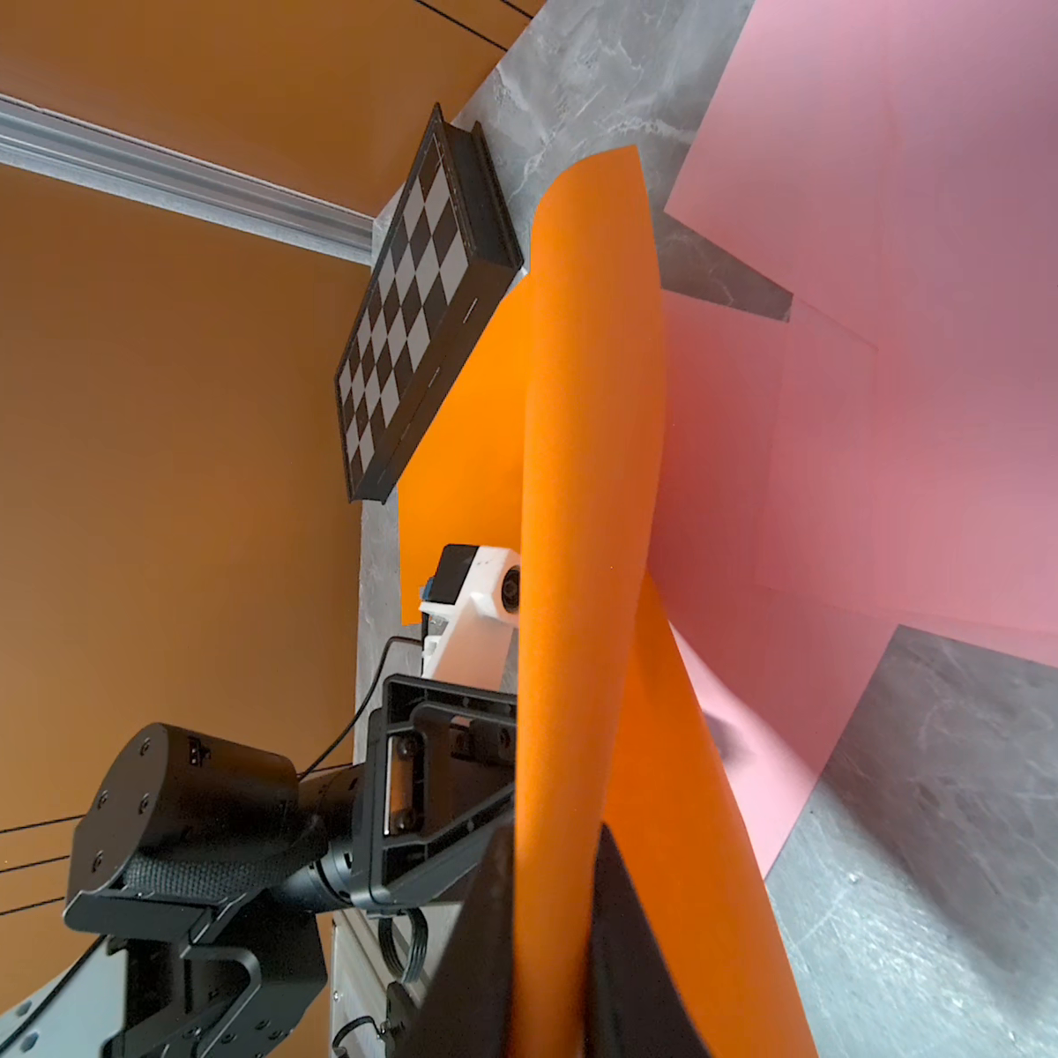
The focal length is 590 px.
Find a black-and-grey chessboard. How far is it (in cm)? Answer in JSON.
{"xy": [447, 266], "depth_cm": 44.5}
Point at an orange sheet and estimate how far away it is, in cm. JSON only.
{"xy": [535, 465], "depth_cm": 8.0}
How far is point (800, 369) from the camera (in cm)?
24.3
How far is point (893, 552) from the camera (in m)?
0.210
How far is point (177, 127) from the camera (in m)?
0.589
